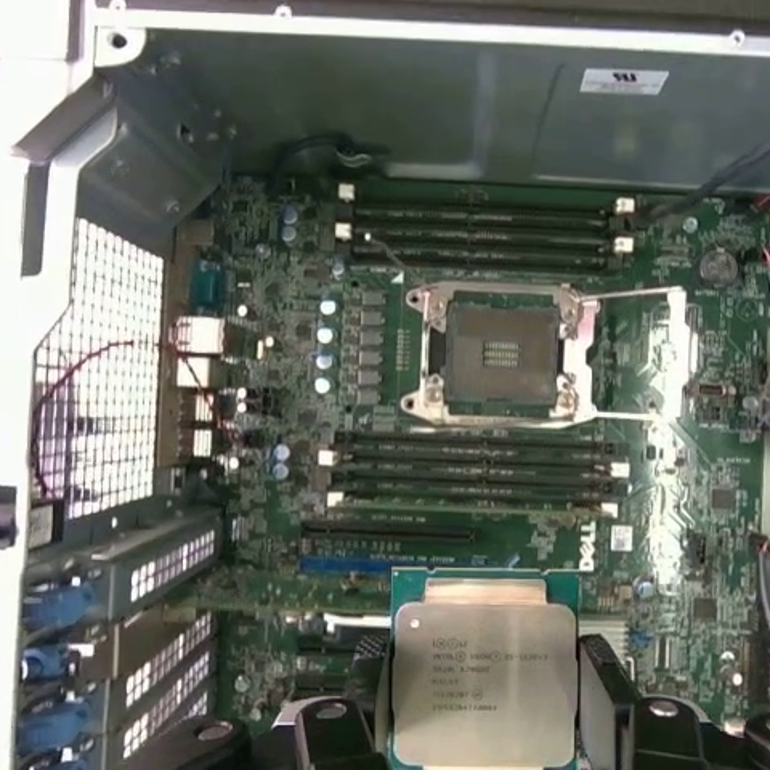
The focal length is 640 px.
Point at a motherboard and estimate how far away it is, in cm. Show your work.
Location: (483, 376)
Edge pixels: (209, 453), (761, 455)
Apparent size = sqrt((761 - 209)**2 + (455 - 453)**2) = 552 px
Physical size ~ 29.2 cm
Depth = focal length * physical size / apparent size = 640 * 29.2 / 552 = 33.9 cm
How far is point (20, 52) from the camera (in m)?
0.19
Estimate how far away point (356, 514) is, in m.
0.33
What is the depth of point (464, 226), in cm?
33.4
